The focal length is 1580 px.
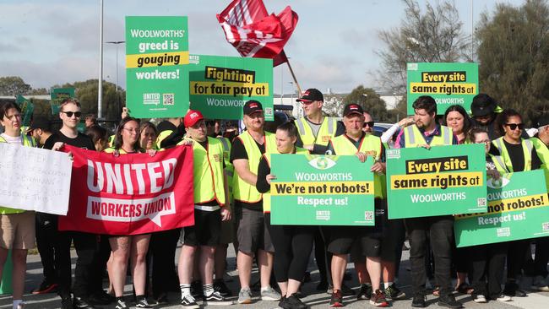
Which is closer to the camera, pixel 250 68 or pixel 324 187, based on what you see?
pixel 324 187

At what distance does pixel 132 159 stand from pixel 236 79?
435 centimetres

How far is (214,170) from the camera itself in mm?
17156

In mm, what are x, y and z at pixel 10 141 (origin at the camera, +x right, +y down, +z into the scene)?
(-2606, -129, 15555)

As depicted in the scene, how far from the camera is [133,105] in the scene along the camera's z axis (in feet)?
65.8

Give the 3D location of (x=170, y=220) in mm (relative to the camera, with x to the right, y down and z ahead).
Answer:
(-1106, 703, 16703)

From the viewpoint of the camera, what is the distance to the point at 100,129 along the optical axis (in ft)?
62.4

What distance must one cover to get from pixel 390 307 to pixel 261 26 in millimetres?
7914

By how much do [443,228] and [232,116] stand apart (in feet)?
15.5

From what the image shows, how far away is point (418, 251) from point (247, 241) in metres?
1.94

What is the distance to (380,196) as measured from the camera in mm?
16797

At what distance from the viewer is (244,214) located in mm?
17531

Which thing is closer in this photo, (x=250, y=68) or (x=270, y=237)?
(x=270, y=237)

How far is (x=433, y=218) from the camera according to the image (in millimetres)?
16766

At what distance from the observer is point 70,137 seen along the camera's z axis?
640 inches

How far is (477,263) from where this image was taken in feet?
56.4

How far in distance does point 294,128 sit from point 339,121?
2.36 meters

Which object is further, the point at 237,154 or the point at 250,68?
the point at 250,68

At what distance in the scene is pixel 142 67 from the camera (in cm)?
2014

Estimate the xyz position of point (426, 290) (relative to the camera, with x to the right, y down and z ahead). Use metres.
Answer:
(1.61, 1.45, 16.73)

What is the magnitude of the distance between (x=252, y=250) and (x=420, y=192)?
2.14 m
